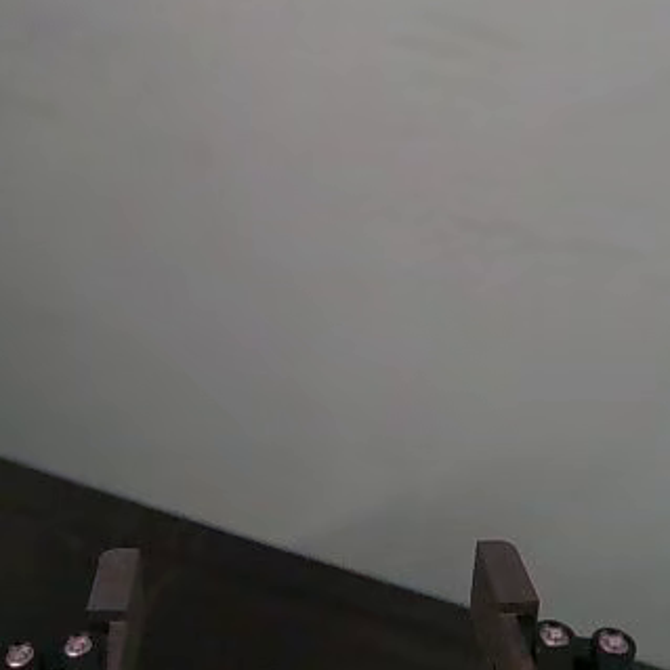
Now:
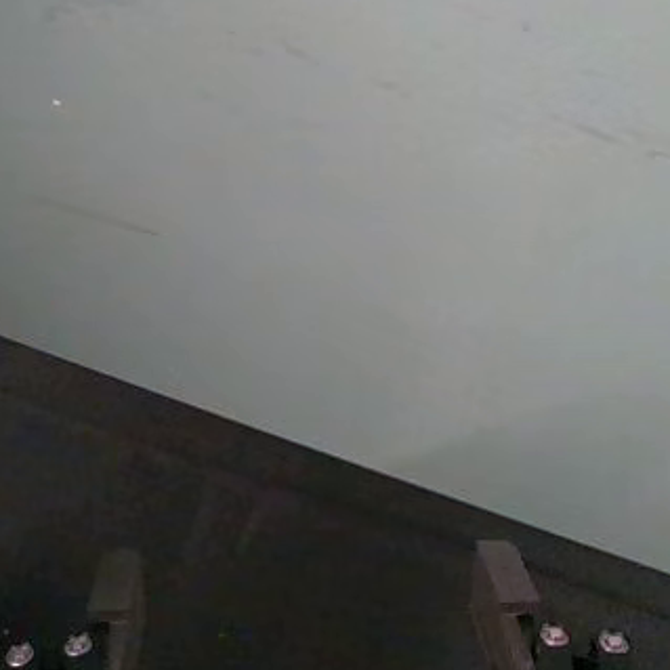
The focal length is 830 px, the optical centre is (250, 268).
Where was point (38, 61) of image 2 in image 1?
out of view
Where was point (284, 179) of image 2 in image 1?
[198, 271]
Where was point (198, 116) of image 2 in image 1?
[117, 214]
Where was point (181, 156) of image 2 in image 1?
[102, 251]
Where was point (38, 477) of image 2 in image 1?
out of view
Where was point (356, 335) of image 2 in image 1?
[268, 415]
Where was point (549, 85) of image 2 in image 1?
[431, 185]
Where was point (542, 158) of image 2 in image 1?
[429, 250]
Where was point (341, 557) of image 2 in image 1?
[231, 626]
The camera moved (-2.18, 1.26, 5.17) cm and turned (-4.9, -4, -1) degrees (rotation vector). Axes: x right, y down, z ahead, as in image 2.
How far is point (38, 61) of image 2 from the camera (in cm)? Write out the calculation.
Same point in image 1: out of view, so can't triangulate
Estimated depth ≈ 69.0 cm
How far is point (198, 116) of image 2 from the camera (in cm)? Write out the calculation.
Same point in image 1: (117, 214)
Lens distortion: small
Corrected for the turn = (117, 214) rotated by (4.9, 4, 1) degrees = (177, 141)
Parallax in y = 141 − 116 = 25 px
Pixels from centre = 141 − 268 = -127 px
Depth = (focal length × move down − pixels from centre × move ahead) ÷ parallax = (830 × 1.26 − (-127) × 5.17) ÷ 25 = (1045.8 − (-656.59)) ÷ 25 = 1702.39 ÷ 25 = 68.1 cm
